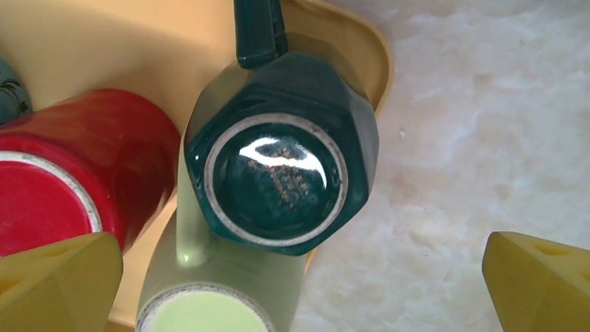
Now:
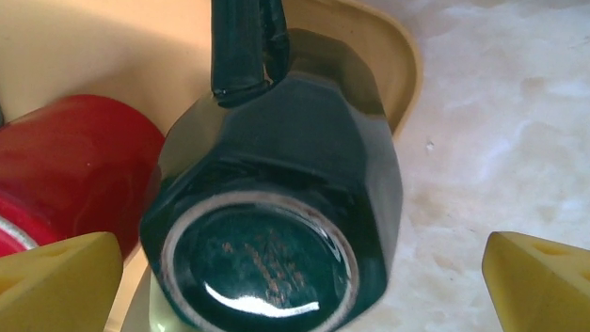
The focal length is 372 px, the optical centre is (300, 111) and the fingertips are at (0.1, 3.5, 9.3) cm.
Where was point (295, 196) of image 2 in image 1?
[304, 116]
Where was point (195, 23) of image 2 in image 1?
[207, 29]
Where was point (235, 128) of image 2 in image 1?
[258, 76]
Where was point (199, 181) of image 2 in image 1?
[234, 108]
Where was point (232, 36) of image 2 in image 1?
[251, 23]
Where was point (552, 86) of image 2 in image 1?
[498, 81]
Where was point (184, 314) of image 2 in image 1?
[218, 218]
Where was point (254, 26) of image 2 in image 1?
[267, 16]
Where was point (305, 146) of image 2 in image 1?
[308, 87]
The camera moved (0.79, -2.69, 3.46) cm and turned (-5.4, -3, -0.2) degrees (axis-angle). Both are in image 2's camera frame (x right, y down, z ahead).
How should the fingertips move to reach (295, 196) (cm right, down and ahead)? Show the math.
In image 1: (304, 116)
Lens distortion: small
Corrected for the turn = (304, 116) rotated by (5.4, 3, 0.2) degrees = (324, 81)
Parallax in y = 81 - 196 = -115 px
Pixels from centre = 81 - 111 = -30 px
Depth = (focal length * move down - pixels from centre * move ahead) / parallax = (372 * (-2.69) - (-30) * 3.46) / (-115) = (-1000.68 - (-103.8)) / (-115) = -896.88 / (-115) = 7.8 cm
Right of the camera = (x - centre x) * depth / focal length = (295 - 300) * 7.8 / 372 = -0.1 cm
Down from the camera = (y - centre y) * depth / focal length = (196 - 111) * 7.8 / 372 = 1.8 cm
From the fingertips = (right, down, depth) - fingertips = (-0.1, 1.8, 7.8) - (0.1, 3.5, 9.3) = (-0.2, -1.7, -1.5) cm
Is that point where the fingertips would close? no
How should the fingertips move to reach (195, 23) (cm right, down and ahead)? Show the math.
In image 1: (207, 29)
Lens distortion: small
Corrected for the turn = (207, 29) rotated by (5.4, 3, 0.2) degrees = (226, -8)
Parallax in x = 226 - 195 = 31 px
Pixels from centre = 226 - 300 = -74 px
Depth = (focal length * move right - pixels from centre * move ahead) / parallax = (372 * 0.79 - (-74) * 3.46) / 31 = (293.88 - (-256.04)) / 31 = 549.92 / 31 = 17.7 cm
Right of the camera = (x - centre x) * depth / focal length = (195 - 300) * 17.7 / 372 = -5.0 cm
Down from the camera = (y - centre y) * depth / focal length = (23 - 111) * 17.7 / 372 = -4.2 cm
From the fingertips = (right, down, depth) - fingertips = (-5.0, -4.2, 17.7) - (0.1, 3.5, 9.3) = (-5.1, -7.7, 8.4) cm
Is that point where the fingertips would close? no
